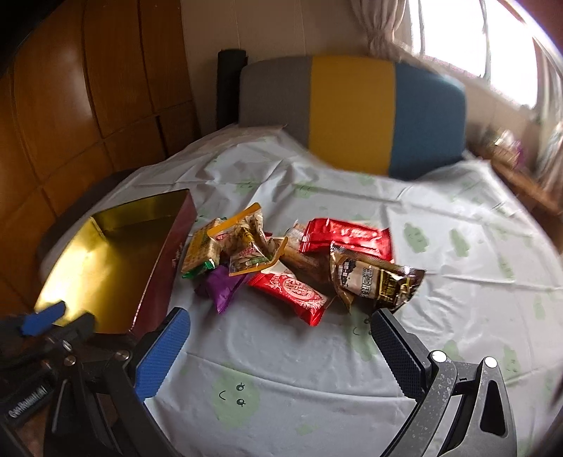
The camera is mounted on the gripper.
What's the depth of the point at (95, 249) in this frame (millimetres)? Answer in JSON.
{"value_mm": 339}
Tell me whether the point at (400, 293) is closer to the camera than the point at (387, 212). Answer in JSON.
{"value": true}
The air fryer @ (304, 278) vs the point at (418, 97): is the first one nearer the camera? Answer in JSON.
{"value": null}
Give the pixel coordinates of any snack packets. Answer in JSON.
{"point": [299, 260]}
